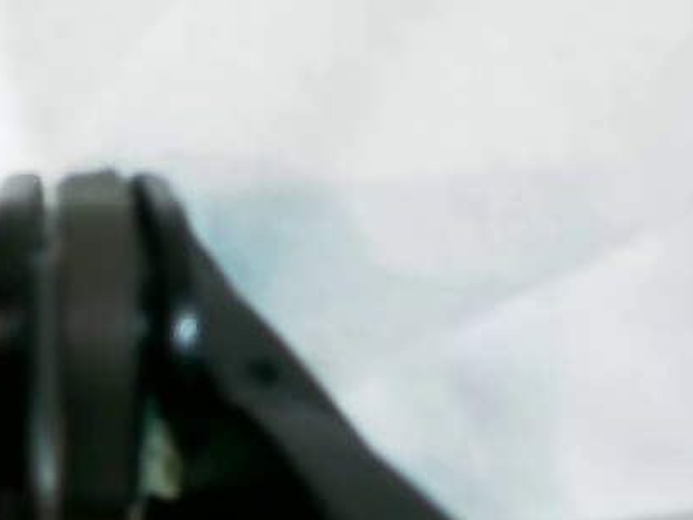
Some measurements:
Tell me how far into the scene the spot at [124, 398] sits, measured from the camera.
94 millimeters
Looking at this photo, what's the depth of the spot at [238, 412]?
84 millimeters
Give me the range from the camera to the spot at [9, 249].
98 millimeters
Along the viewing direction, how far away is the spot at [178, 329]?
94 millimeters
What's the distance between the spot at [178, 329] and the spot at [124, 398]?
9 millimeters
